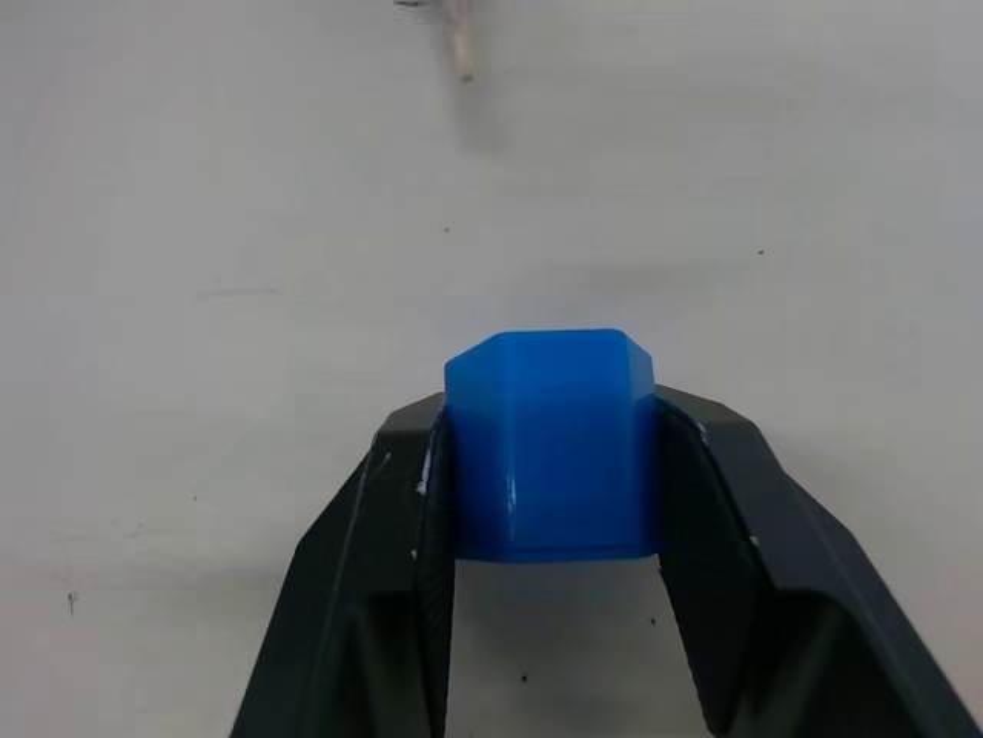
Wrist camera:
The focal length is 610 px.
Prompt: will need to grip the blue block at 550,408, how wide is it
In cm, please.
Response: Close to 3 centimetres.

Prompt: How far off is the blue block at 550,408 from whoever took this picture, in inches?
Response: Somewhere near 3 inches.

